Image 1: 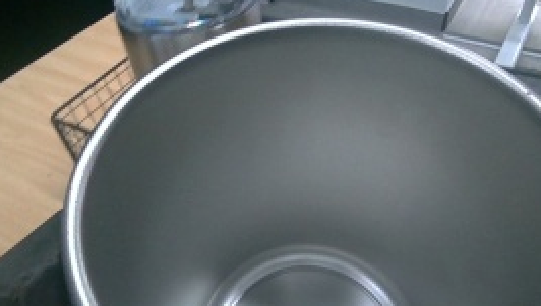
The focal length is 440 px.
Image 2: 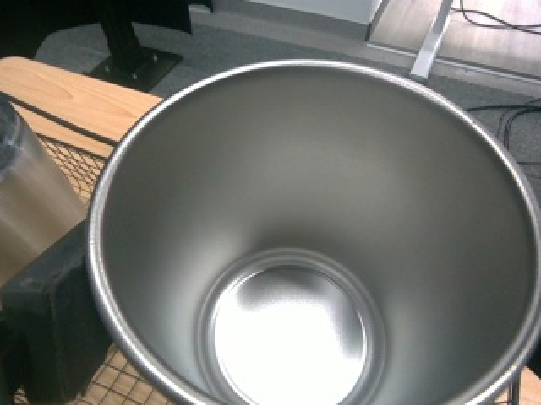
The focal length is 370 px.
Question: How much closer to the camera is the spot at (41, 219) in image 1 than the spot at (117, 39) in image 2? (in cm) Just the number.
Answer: 97.8

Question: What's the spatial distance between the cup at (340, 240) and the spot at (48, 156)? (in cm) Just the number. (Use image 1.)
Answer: 39.7

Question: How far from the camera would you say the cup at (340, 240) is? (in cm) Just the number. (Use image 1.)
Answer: 11.5

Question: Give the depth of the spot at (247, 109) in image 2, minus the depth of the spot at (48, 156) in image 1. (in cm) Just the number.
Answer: -34.4

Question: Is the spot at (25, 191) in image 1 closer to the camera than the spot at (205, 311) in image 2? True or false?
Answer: False

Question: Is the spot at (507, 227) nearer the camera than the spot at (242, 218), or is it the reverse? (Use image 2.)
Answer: spot at (507, 227)

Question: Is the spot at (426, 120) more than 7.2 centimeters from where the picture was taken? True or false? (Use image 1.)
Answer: True

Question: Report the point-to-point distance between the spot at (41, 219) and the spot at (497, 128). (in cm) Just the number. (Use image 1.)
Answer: 38.0

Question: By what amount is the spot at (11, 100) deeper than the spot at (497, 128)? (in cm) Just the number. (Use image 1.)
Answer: 42.9

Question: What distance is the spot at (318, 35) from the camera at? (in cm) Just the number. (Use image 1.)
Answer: 9.3

